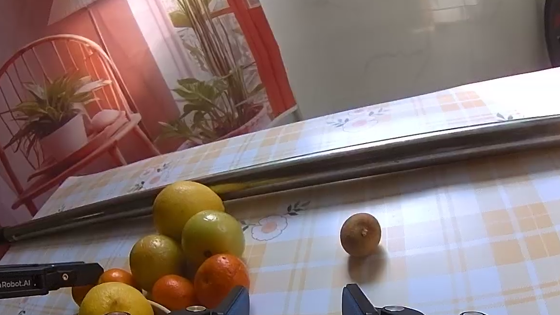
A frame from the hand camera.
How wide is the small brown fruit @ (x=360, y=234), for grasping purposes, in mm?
27 mm.
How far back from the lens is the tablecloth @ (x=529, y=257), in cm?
18.6 cm.
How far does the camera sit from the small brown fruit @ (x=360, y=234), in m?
0.224 m.
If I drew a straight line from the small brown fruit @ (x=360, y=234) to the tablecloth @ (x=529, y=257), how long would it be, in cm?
11.0 cm.
